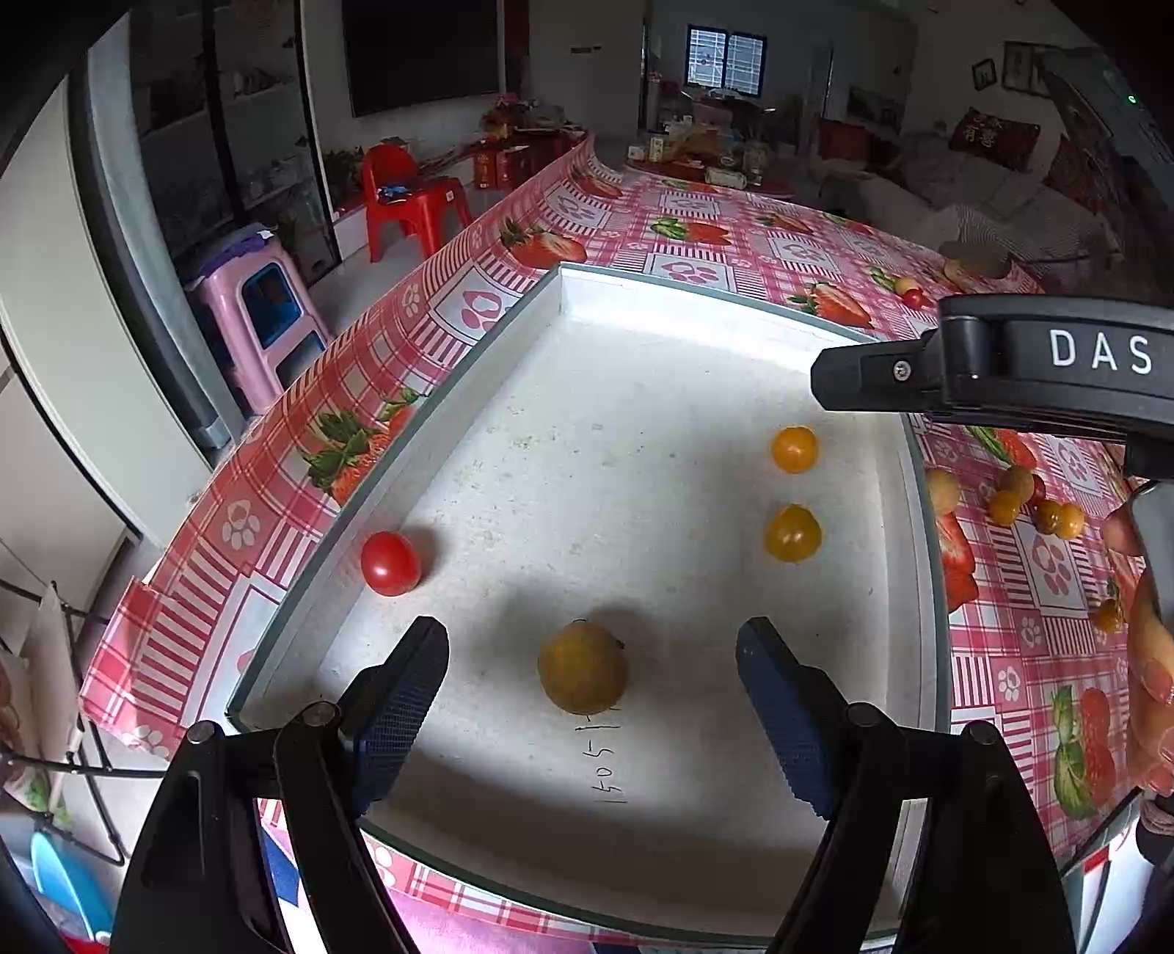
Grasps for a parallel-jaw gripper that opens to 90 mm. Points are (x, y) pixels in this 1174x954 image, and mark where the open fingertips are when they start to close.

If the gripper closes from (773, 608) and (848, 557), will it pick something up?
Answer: No

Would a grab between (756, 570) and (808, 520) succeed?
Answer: Yes

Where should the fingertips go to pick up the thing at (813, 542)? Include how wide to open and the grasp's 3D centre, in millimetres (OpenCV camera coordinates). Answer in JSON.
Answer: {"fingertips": [[744, 516], [830, 578]], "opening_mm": 43, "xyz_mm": [78, 18, 167]}

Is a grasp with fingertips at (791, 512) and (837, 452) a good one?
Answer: No

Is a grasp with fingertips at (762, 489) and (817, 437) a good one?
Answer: Yes

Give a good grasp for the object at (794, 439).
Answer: [[729, 428], [848, 492]]

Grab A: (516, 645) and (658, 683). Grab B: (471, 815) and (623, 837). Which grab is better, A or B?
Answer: A

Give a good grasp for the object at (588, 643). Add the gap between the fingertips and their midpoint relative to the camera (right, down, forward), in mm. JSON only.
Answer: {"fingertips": [[507, 672], [658, 680]], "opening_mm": 48, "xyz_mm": [-3, 55, 134]}

